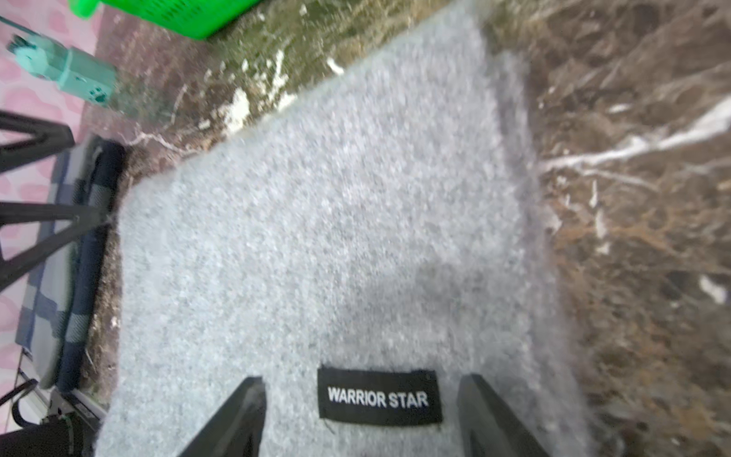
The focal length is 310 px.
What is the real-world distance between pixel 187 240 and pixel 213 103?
14.9 cm

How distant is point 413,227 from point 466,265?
2.6cm

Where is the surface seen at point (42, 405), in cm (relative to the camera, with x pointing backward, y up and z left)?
(-37.7, -20.3, 39.8)

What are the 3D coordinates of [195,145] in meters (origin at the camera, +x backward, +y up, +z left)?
(-0.296, 0.075, 0.166)

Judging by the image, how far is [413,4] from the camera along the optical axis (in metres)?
0.180

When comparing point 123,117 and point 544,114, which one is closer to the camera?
point 544,114

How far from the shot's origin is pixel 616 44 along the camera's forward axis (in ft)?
0.414

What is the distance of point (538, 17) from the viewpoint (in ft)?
0.468

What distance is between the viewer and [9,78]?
1.610 ft

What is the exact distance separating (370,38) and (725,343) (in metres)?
0.205

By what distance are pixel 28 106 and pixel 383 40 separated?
0.678m

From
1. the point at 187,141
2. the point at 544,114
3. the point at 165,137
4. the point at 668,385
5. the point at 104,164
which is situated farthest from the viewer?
the point at 104,164

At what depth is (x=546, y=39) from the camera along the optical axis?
0.459 feet

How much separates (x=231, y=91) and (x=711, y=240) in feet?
1.034

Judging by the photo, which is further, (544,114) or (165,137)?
(165,137)

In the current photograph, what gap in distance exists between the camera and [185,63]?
334mm

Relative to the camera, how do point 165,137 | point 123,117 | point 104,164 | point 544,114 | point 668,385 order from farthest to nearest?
point 123,117 > point 104,164 > point 165,137 > point 544,114 > point 668,385

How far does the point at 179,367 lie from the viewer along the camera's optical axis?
0.175 m

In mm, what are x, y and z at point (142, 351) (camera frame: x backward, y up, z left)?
(-205, -76, 149)

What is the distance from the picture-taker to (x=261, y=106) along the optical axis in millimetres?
247

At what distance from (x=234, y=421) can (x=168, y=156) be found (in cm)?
33.0

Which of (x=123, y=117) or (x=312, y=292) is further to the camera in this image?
(x=123, y=117)

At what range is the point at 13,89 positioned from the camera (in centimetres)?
49.5
